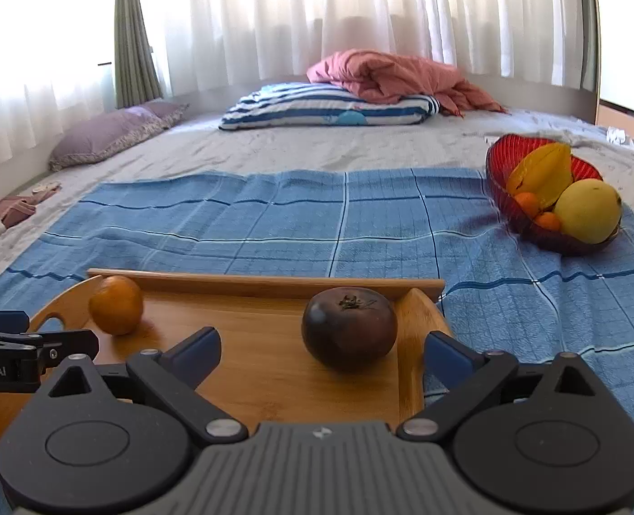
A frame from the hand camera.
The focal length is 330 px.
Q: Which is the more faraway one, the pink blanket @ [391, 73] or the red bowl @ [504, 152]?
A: The pink blanket
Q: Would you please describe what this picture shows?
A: A robotic gripper faces a wooden tray holding two round fruits on a bed with a blue cloth, with a red bowl of fruit, pillows and a folded blanket further back.
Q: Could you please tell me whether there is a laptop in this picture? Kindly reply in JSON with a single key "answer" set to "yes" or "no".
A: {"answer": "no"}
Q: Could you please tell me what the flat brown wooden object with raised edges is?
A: A wooden tray
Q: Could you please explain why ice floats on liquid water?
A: Ice floats because it is less dense than liquid water.
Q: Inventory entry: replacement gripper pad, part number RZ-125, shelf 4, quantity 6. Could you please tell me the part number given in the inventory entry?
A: RZ-125
